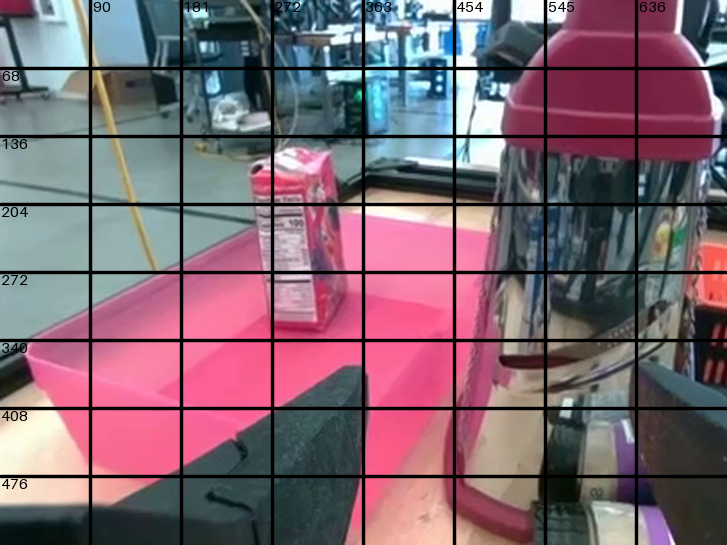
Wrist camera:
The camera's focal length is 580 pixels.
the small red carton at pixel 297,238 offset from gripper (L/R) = Left by 10.8 centimeters.
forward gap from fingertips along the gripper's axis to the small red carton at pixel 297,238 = 27.9 centimeters.
